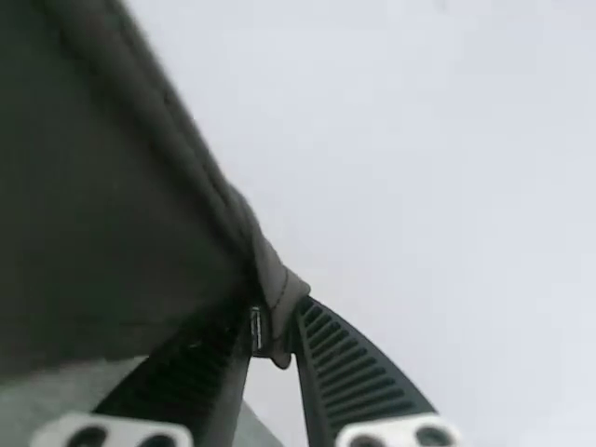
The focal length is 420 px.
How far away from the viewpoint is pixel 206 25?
0.318 meters

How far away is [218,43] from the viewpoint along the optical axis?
0.320 m
